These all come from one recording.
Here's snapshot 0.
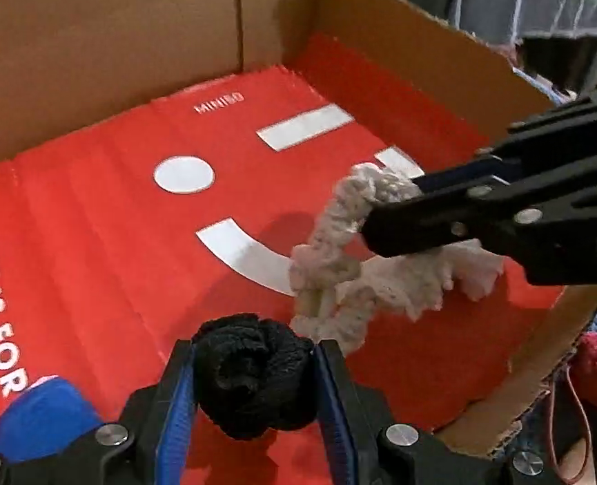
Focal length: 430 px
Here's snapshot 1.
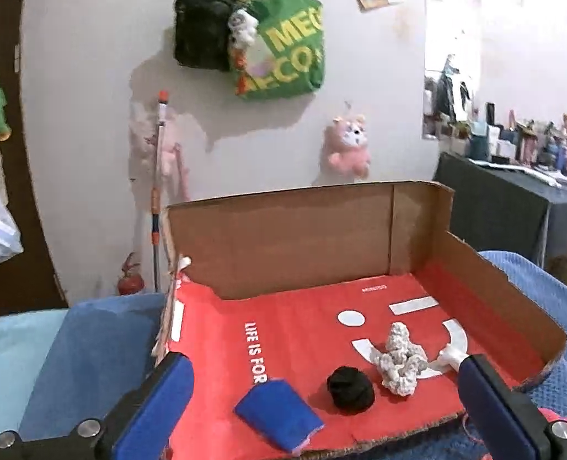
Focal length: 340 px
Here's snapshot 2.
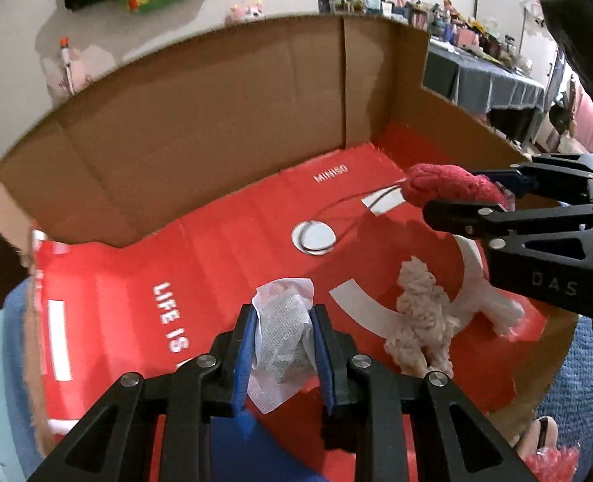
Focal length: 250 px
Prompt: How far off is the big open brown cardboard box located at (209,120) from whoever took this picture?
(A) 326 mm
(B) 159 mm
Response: (B) 159 mm

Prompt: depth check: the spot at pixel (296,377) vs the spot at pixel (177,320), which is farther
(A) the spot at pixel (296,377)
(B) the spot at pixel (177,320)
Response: (B) the spot at pixel (177,320)

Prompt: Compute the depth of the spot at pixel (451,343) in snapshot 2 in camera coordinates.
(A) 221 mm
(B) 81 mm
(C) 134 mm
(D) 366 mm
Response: (C) 134 mm

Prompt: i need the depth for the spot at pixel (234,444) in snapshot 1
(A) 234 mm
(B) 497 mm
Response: (A) 234 mm

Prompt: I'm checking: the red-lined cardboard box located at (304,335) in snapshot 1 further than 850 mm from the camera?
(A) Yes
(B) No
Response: (B) No

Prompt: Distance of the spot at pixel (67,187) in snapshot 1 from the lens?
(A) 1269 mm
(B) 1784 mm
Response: (A) 1269 mm

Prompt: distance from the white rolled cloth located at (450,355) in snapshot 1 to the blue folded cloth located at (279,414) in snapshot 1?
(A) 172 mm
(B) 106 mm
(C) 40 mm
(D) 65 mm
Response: (A) 172 mm

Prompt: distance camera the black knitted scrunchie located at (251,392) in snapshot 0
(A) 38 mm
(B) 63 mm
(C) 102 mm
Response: (C) 102 mm

